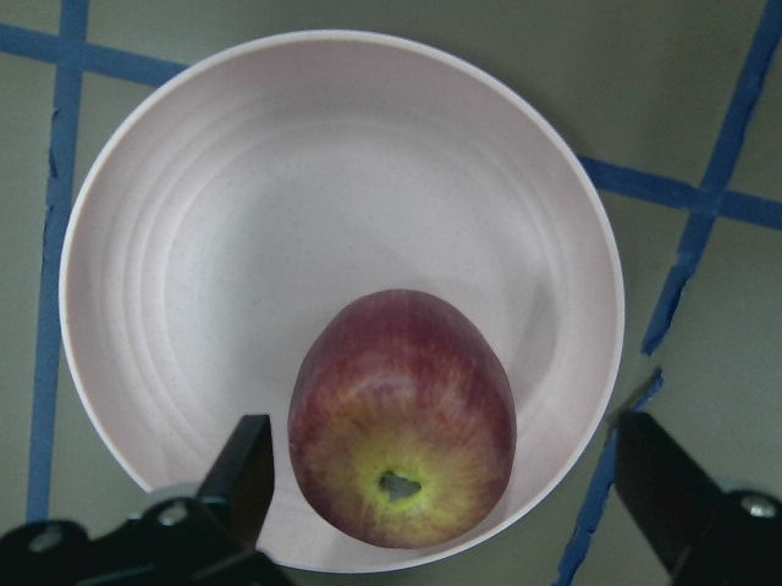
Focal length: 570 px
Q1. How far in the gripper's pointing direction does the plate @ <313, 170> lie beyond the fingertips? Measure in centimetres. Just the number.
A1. 6.4

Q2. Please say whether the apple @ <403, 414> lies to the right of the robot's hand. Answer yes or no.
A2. No.

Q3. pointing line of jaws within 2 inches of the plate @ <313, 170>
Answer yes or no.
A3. No.

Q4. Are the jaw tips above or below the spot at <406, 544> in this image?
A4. Above.

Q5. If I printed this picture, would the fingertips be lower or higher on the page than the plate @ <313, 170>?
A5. Lower.

